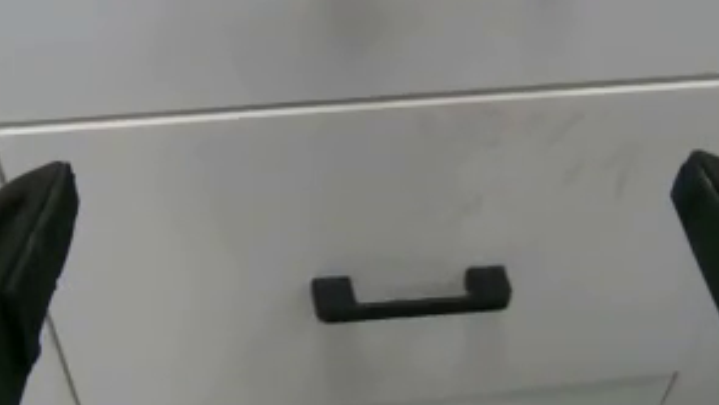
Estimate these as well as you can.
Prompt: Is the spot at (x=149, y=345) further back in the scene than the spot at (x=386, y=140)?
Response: yes

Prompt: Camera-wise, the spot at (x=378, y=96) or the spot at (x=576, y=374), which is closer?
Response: the spot at (x=378, y=96)

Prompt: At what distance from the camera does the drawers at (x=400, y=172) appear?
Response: approximately 0.368 m

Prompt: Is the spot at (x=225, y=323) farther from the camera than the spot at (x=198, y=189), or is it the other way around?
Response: the spot at (x=225, y=323)

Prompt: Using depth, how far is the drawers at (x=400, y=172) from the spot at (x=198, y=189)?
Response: approximately 0.092 m

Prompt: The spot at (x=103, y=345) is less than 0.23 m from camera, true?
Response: no

